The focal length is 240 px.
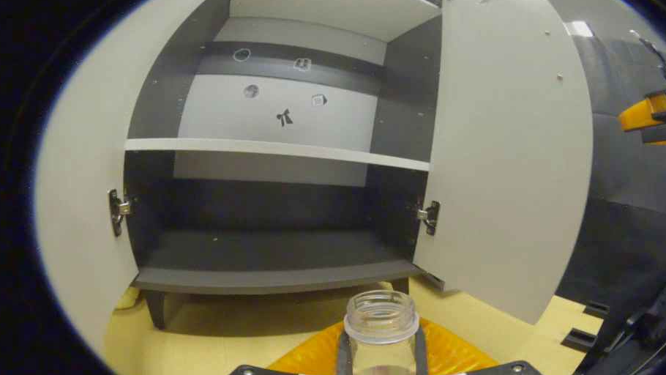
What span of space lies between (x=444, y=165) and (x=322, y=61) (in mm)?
447

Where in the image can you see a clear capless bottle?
(381, 368)

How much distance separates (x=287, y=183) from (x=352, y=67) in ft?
1.287

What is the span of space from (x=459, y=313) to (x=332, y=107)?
63.9 cm

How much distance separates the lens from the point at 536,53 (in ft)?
0.559

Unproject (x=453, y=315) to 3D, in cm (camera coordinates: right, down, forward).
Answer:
(24.8, 31.4, 38.4)

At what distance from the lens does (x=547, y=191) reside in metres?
0.179

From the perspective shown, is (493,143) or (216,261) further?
(216,261)

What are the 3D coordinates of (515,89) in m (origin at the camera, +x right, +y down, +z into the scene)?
(0.233, -0.159, 0.217)

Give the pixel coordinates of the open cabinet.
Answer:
[273,156]

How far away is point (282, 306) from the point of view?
0.416 metres

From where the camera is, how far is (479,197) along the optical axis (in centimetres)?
27.5

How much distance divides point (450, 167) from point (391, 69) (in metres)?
0.394

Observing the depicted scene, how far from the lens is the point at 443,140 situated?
35.0 centimetres

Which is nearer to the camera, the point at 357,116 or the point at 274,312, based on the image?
the point at 274,312

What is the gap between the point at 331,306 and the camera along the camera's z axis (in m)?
0.432

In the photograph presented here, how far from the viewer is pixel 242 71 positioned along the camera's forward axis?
0.486 m

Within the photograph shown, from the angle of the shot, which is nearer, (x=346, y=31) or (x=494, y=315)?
(x=494, y=315)

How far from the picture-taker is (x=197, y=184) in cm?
49.6

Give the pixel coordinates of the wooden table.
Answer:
(214,354)
